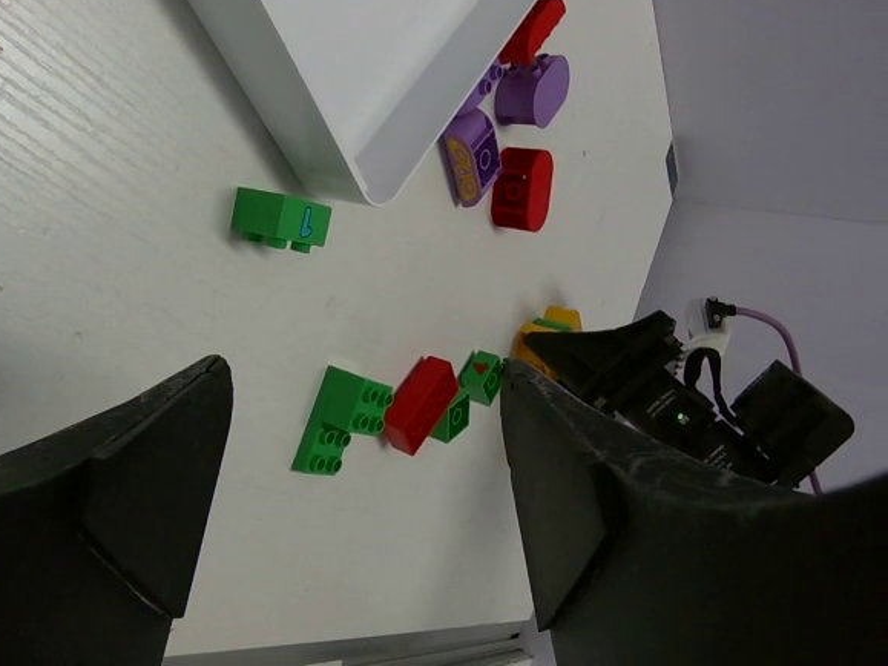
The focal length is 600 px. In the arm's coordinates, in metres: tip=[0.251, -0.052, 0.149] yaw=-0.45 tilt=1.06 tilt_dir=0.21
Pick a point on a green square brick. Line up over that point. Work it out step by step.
Green square brick: pixel (358, 401)
Spot straight below the gripper: (75, 281)
Error right in the picture ≈ 0.132 m
Error up in the picture ≈ -0.095 m
Picture right, in the arm's axes = (cos(yaw), sin(yaw)) = (cos(-0.45), sin(-0.45)) = (0.900, -0.435)
Picture up, in the arm's axes = (-sin(yaw), cos(yaw)) = (0.435, 0.900)
Move = error right · picture right + error up · picture up = 0.132 · (0.900, -0.435) + (-0.095) · (0.435, 0.900) = (0.077, -0.143) m
Goal = tip + move = (0.251, -0.052) + (0.077, -0.143) = (0.328, -0.195) m
Distance to move = √(0.077² + (-0.143)²) = 0.162 m
Already lined up (within 0.02 m)? 0.162 ≥ 0.02, so no
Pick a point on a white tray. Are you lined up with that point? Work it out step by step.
White tray: pixel (358, 36)
Spot straight below the gripper: (75, 281)
Error right in the picture ≈ 0.159 m
Error up in the picture ≈ 0.098 m
Picture right, in the arm's axes = (cos(yaw), sin(yaw)) = (cos(-0.45), sin(-0.45)) = (0.900, -0.435)
Picture up, in the arm's axes = (-sin(yaw), cos(yaw)) = (0.435, 0.900)
Move = error right · picture right + error up · picture up = 0.159 · (0.900, -0.435) + 0.098 · (0.435, 0.900) = (0.186, 0.019) m
Goal = tip + move = (0.251, -0.052) + (0.186, 0.019) = (0.437, -0.033) m
Distance to move = √(0.186² + 0.019²) = 0.187 m
Lined up (within 0.02 m)? 0.187 ≥ 0.02, so no
